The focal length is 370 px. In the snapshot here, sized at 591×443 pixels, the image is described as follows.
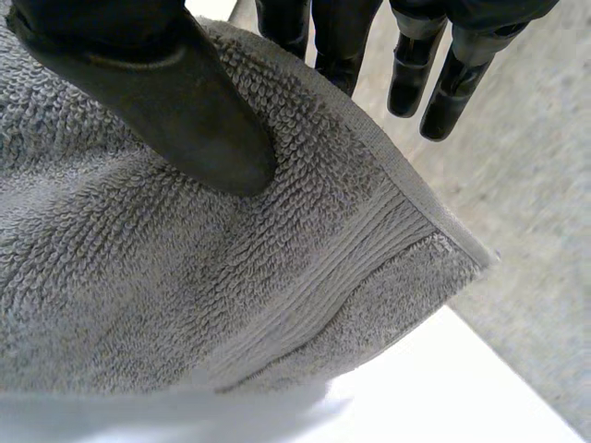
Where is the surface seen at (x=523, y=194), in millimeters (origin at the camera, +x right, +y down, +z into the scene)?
(341, -36, 534)

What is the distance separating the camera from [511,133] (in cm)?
54.2

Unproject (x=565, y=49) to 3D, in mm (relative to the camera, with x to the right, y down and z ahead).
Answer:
(379, -235, 500)

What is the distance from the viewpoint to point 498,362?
1.773ft

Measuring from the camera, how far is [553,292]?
0.515 meters

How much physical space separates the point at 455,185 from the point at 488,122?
10.8cm

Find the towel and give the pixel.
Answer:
(139,259)

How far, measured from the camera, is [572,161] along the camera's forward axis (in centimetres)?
49.8

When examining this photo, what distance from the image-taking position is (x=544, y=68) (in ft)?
1.689

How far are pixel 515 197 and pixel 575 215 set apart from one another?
0.252 ft

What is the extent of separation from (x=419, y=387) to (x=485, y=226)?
0.288 meters

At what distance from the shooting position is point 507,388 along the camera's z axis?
497 millimetres

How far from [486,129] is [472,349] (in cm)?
33.4

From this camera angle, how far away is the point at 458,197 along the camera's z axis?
589 mm

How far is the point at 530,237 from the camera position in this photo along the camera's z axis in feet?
1.738
